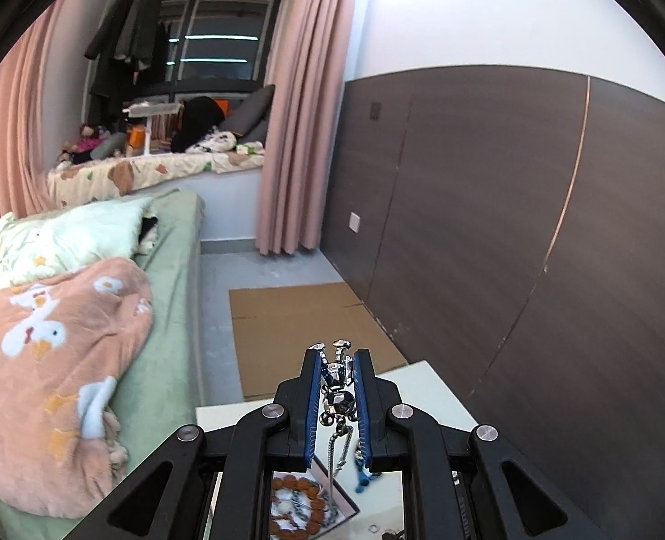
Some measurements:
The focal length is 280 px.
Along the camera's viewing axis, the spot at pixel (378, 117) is 1.2 metres out.
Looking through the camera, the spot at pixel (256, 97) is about 1.6 metres away.
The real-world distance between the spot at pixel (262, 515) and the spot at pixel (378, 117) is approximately 1.4 metres.
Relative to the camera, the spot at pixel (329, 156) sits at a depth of 1.6 metres.
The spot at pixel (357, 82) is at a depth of 1.3 metres.
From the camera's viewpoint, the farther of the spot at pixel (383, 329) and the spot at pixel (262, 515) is the spot at pixel (383, 329).
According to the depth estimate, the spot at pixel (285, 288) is 1.5 metres from the camera.
